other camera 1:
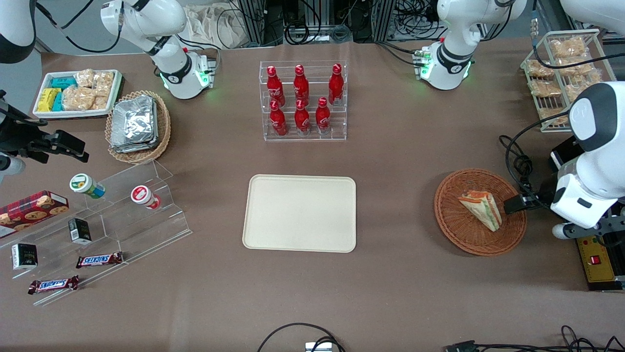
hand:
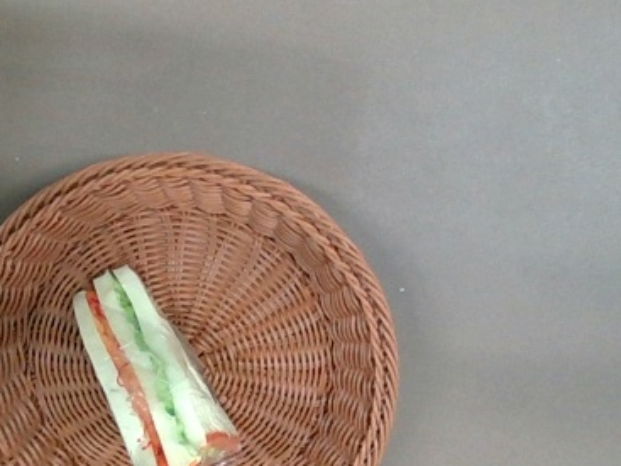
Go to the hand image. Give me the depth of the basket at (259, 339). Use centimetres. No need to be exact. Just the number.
46
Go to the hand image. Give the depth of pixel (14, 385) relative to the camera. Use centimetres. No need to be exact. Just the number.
44
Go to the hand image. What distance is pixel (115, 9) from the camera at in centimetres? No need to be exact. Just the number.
44
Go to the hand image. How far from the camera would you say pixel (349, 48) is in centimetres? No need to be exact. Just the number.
46
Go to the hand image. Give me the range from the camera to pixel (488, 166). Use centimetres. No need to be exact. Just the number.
47
